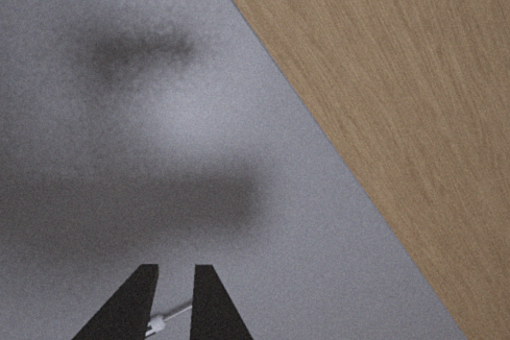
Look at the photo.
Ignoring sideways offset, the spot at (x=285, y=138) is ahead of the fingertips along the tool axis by 12.9 cm.
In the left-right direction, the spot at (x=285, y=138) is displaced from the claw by 7.3 cm to the right.
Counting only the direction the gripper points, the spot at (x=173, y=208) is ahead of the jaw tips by 12.0 cm.
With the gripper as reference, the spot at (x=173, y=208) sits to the left.
